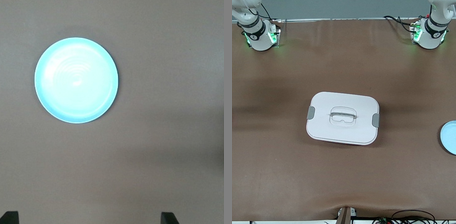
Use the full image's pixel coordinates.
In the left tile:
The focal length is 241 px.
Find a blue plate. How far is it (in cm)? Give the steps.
Position in the image: (77, 79)
Edges: (76, 37), (76, 123)
Size in the image = 123 - 37 = 86 px
True size ≈ 18.8 cm
Depth = focal length · true size / size in the image = 241 · 18.8 / 86 = 52.7 cm
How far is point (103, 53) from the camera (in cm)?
52.2
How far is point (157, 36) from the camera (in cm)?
52.5
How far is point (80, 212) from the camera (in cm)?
61.8
